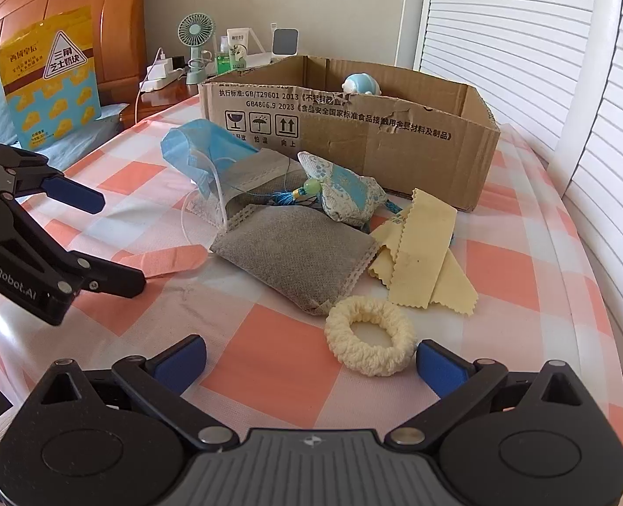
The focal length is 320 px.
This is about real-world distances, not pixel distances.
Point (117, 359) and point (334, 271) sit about 0.13 metres from each other.
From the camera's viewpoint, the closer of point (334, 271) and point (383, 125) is point (334, 271).
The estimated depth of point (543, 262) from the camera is 0.21 metres.
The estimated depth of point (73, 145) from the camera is 0.56 metres.
